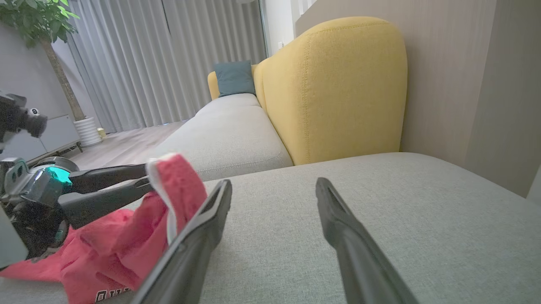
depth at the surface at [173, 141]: 87cm
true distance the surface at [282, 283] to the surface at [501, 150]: 56cm
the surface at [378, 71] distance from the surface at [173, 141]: 78cm
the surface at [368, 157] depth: 49cm
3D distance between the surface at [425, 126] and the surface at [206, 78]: 353cm
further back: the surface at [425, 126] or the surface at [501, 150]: The surface at [425, 126]
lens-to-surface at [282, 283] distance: 21cm
